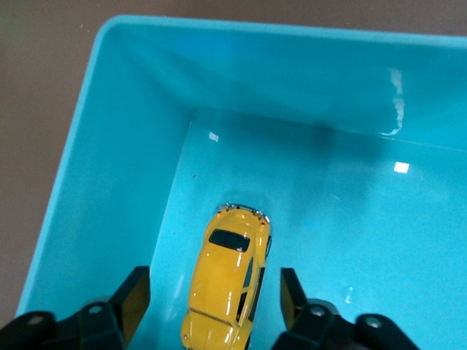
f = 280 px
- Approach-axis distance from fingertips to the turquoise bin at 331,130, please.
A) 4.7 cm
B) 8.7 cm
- A) 4.7 cm
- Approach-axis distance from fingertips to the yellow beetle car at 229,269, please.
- 1.7 cm.
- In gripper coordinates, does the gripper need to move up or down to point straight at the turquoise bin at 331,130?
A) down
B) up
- B) up
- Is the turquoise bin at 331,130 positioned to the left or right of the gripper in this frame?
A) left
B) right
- B) right
